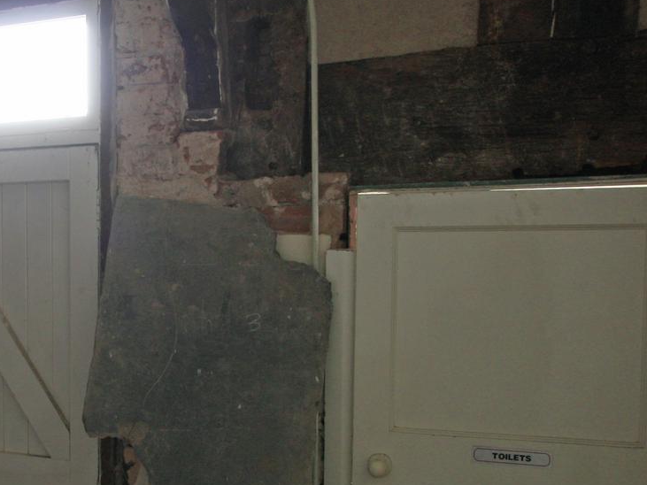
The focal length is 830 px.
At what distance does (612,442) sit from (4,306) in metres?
1.79

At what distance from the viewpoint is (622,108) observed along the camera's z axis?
2151 millimetres

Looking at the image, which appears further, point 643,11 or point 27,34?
point 27,34

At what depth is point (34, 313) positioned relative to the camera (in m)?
2.54

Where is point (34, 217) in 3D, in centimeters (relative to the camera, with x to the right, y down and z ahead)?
(-93, -8, 254)

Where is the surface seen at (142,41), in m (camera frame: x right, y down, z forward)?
(-0.54, -0.60, 2.44)

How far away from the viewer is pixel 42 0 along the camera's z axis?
2.53 meters

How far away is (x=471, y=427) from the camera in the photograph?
217 cm

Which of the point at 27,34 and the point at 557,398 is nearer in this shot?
the point at 557,398

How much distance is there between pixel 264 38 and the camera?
235 cm

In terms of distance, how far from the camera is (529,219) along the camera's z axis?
217 centimetres

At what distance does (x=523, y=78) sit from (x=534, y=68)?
0.10ft

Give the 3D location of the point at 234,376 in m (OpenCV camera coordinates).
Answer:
(-0.24, 0.36, 2.22)

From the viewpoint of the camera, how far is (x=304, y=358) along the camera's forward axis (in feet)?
7.25

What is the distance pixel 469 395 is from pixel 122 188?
113 centimetres

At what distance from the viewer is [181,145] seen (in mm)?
2382

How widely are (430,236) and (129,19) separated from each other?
1.09 meters

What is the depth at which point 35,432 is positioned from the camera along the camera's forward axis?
8.27 ft

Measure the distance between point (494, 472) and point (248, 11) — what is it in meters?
1.38

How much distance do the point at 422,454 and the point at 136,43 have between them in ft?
4.64
